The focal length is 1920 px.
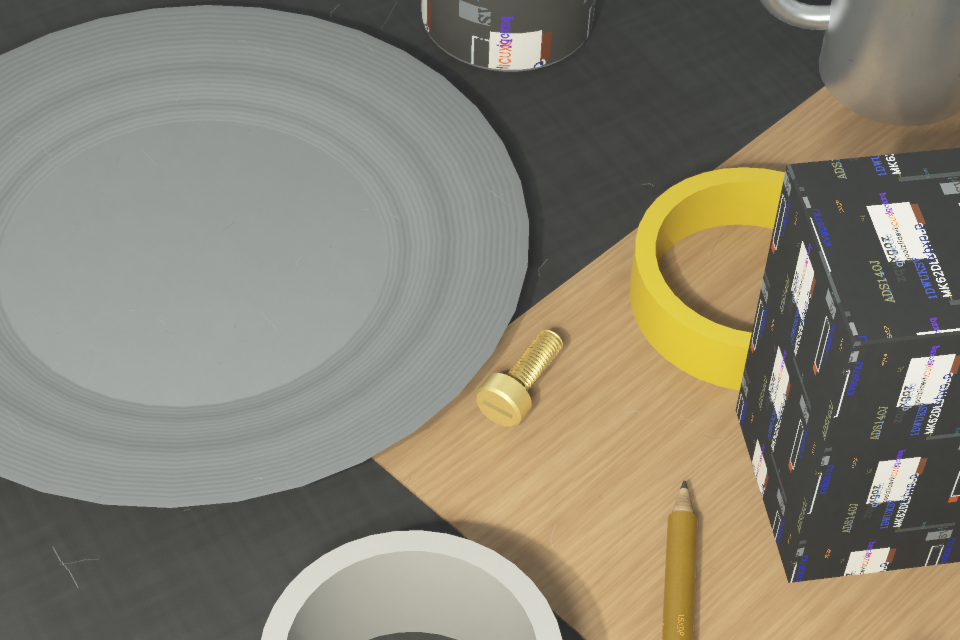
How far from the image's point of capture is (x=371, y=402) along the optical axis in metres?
0.676

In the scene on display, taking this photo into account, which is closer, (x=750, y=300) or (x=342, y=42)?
(x=750, y=300)

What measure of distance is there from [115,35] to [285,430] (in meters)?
0.214

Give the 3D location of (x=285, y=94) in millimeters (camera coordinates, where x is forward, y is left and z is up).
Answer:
(782, 79, 92)

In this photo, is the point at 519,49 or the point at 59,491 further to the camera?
the point at 519,49

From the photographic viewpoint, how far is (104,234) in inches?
28.99

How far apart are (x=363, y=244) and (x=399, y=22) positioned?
0.443 ft

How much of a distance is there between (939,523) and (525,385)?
15.1 centimetres

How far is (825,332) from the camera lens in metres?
0.576

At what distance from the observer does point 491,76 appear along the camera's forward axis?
2.649 ft

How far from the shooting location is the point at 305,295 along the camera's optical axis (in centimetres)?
71.9

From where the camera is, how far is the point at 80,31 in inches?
31.09

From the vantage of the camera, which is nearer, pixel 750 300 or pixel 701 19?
pixel 750 300

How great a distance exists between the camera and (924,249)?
575 millimetres

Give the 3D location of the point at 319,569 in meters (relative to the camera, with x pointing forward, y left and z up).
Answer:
(0.591, 0.049, -0.077)

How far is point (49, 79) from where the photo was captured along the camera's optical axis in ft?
2.548
